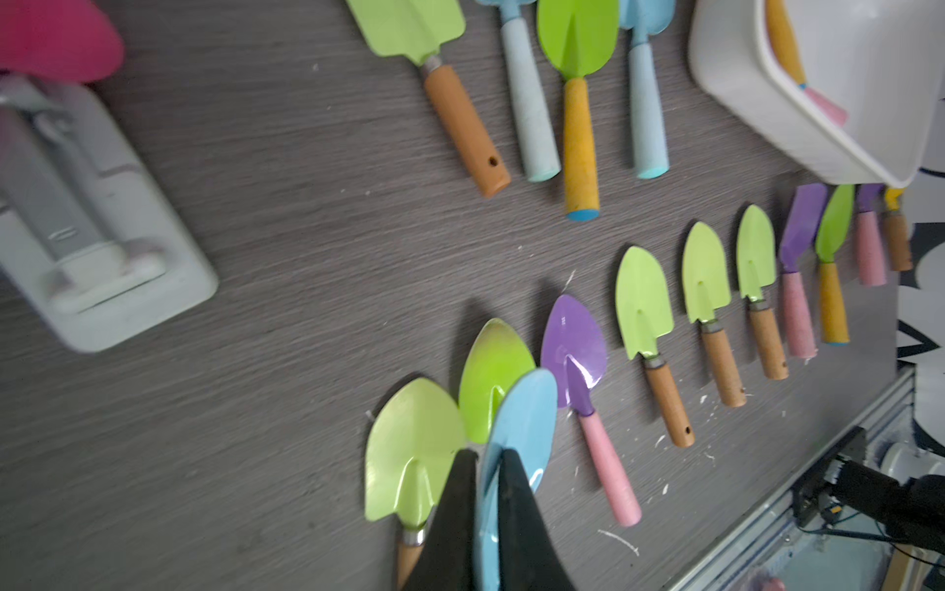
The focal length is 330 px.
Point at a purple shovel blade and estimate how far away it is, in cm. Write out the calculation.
Position in the image: (572, 345)
Endpoints: (559, 407), (586, 309)
Apparent size = sqrt((586 - 559)^2 + (407 - 309)^2) = 102 px
True size ≈ 8.5 cm
Depth = focal length * true size / apparent size = 330 * 8.5 / 102 = 27.5 cm
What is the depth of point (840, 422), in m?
0.529
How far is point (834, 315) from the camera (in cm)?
43.6
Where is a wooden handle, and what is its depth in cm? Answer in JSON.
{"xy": [448, 95], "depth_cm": 21.0}
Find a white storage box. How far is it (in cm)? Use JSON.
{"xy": [871, 46], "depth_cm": 42.1}
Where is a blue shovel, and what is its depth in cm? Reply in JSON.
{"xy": [651, 163], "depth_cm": 27.7}
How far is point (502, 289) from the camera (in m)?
0.263
